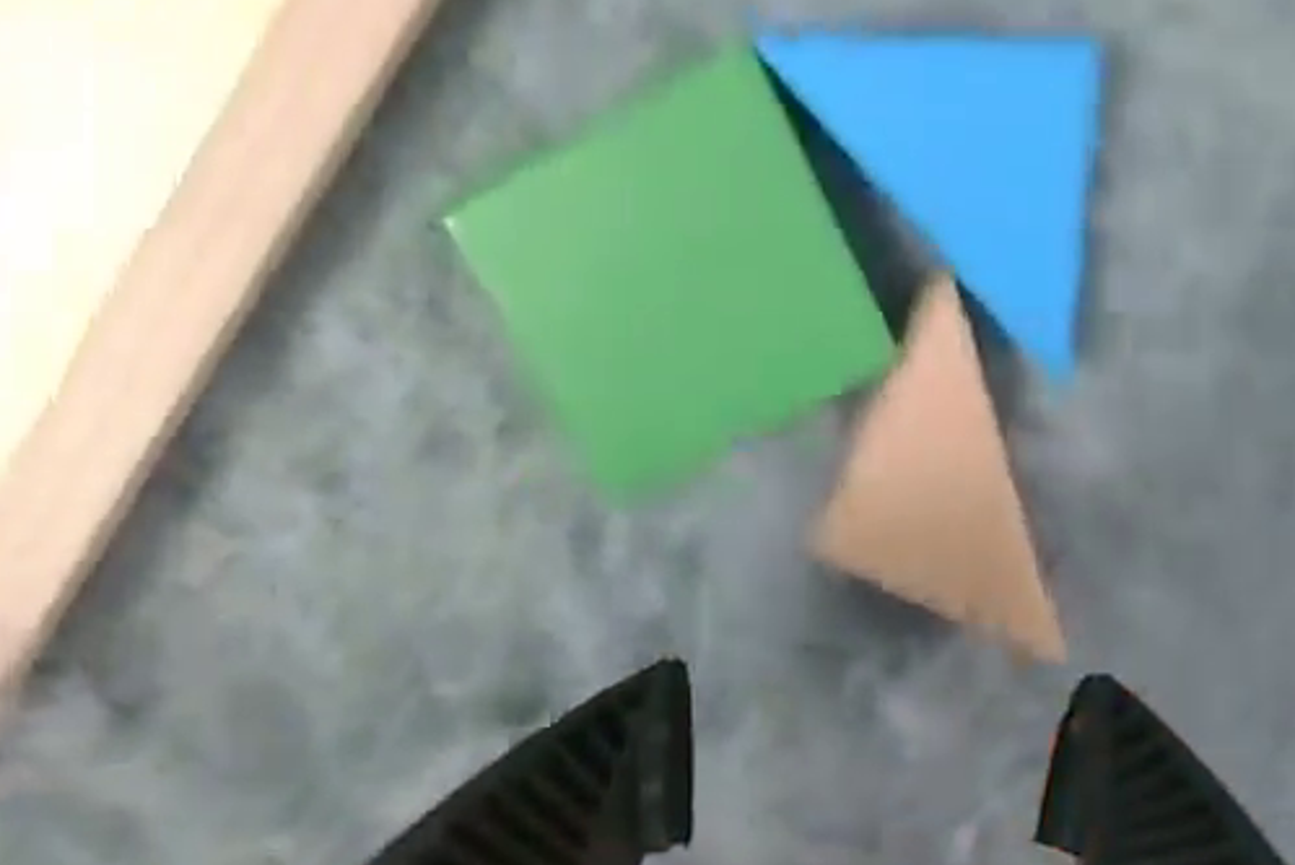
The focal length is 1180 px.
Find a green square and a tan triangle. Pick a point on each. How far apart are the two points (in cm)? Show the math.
Green square: at (673, 274), depth ≈ 12.6 cm
Tan triangle: at (940, 484), depth ≈ 14.0 cm
Difference in the image plane ≈ 3.8 cm
Depth difference = 14.0 - 12.6 = 1.4 cm
Total distance = sqrt(difference in the image plane^2 + depth difference^2) = sqrt(3.8^2 + 1.4^2) = 4.0 cm
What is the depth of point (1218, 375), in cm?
14.6
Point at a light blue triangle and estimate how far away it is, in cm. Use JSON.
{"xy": [971, 151], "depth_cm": 12.6}
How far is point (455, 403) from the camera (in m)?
0.14
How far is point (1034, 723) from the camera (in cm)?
16.3
